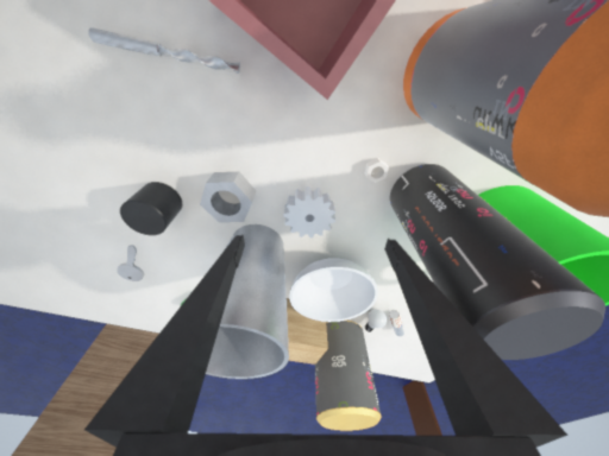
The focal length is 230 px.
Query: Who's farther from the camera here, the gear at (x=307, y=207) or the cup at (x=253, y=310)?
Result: gear
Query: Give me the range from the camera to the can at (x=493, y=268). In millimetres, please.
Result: 105
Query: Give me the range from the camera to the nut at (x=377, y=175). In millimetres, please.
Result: 196
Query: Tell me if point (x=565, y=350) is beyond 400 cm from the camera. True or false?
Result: False.
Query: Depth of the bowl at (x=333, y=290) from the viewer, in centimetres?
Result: 28.7
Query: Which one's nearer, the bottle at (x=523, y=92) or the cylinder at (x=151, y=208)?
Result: bottle
